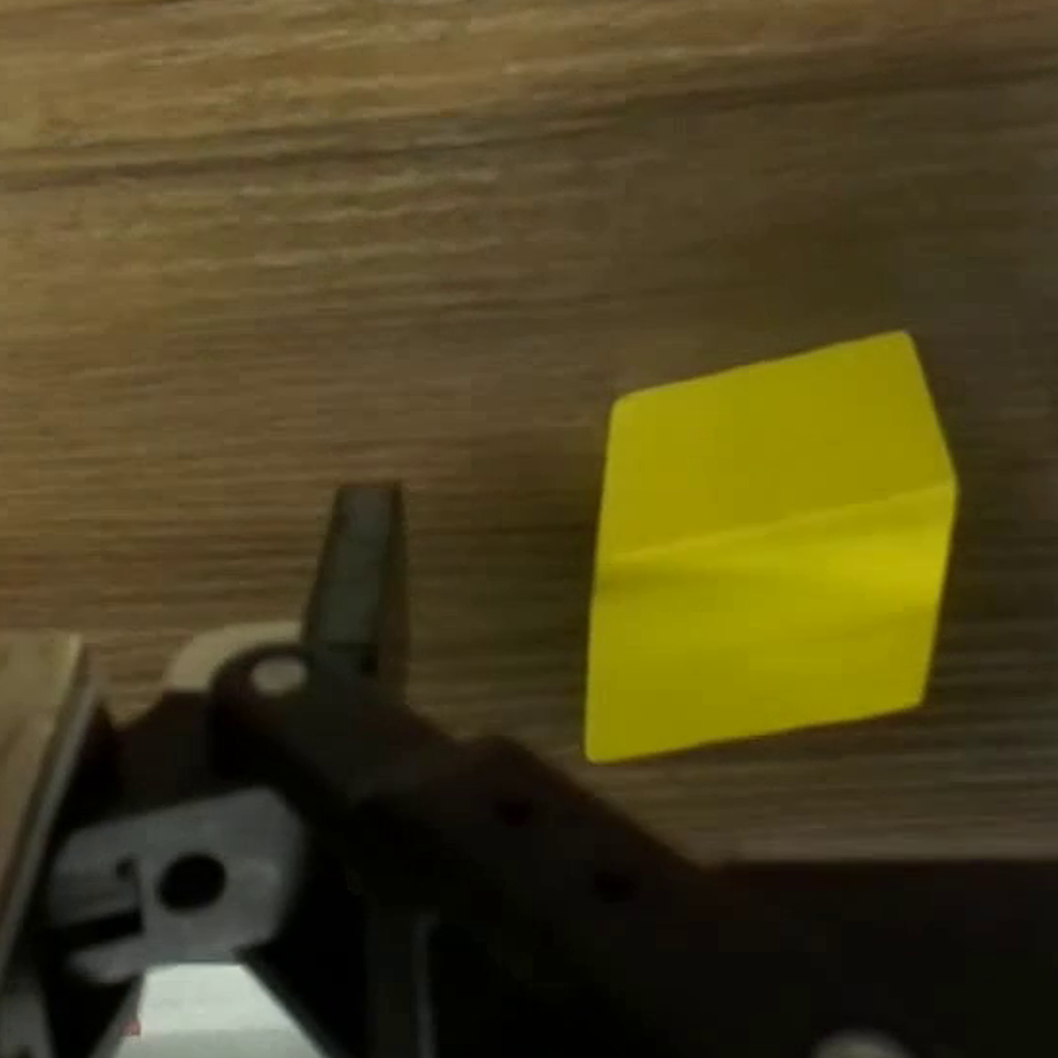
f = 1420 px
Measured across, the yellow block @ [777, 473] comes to 0.047 m.
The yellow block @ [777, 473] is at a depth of 0.190 m.
